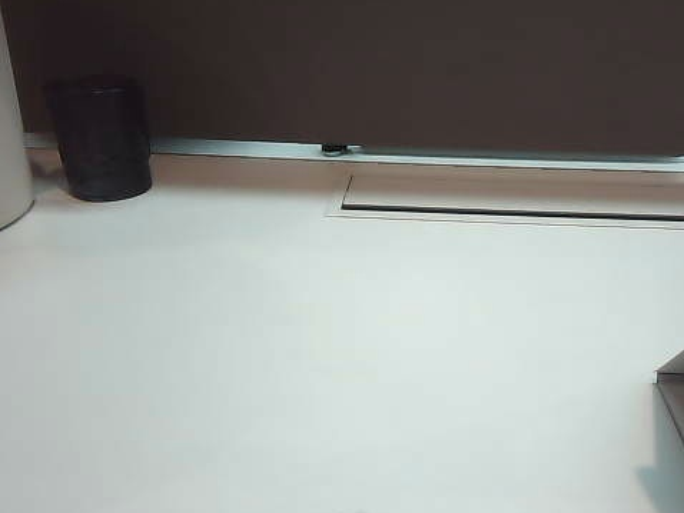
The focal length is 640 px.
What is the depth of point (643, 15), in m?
0.59
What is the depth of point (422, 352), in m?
0.40
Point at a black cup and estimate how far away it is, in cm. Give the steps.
Position in the image: (105, 137)
Edge pixels: (92, 78), (108, 202)
Apparent size = sqrt((108 - 92)^2 + (202 - 78)^2) = 125 px
Real size ≈ 10.8 cm
Depth = focal length * real size / apparent size = 640 * 10.8 / 125 = 55.3 cm
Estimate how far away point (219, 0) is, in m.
0.61
